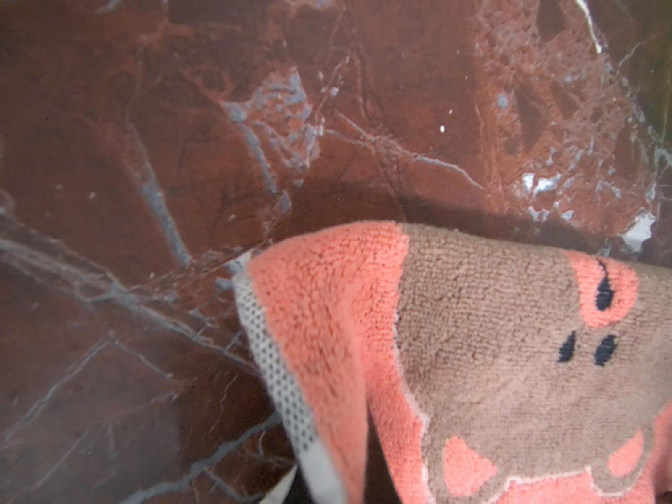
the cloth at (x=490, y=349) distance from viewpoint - 9.4 cm.
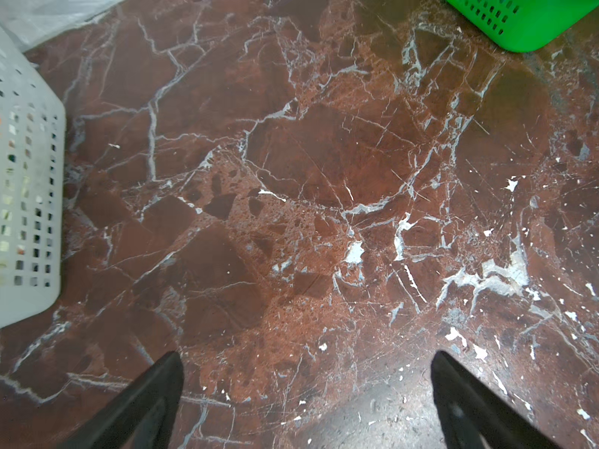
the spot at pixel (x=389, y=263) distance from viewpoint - 22.0 cm.
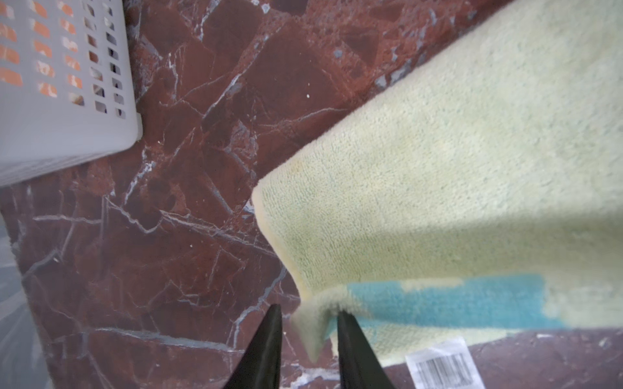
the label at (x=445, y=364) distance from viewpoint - 11.3 cm.
